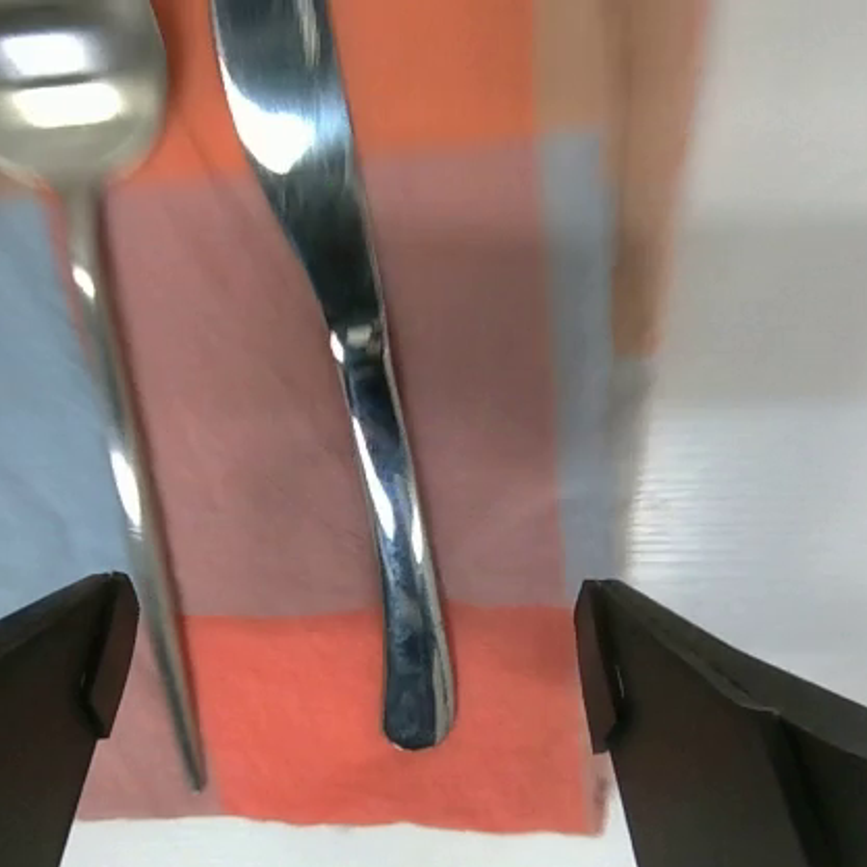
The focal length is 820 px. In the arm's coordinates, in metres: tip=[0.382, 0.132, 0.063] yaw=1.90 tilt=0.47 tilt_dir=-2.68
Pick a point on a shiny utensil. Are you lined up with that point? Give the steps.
Shiny utensil: pixel (275, 42)
Spot straight below the gripper: (369, 518)
Error right in the image ≈ -0.015 m
Error up in the image ≈ 0.092 m
Image right, in the arm's axes = (cos(yaw), sin(yaw)) = (cos(1.90), sin(1.90)) = (-0.323, 0.946)
Image up, in the arm's axes = (-sin(yaw), cos(yaw)) = (-0.946, -0.323)
Move = error right · image right + error up · image up = -0.015 · (-0.323, 0.946) + 0.092 · (-0.946, -0.323) = (-0.082, -0.044) m
Target = tip + move = (0.382, 0.132) + (-0.082, -0.044) = (0.300, 0.088) m
Length of the move = √((-0.082)² + (-0.044)²) = 0.093 m
Lined up (within 0.02 m)? 0.093 ≥ 0.02, so no
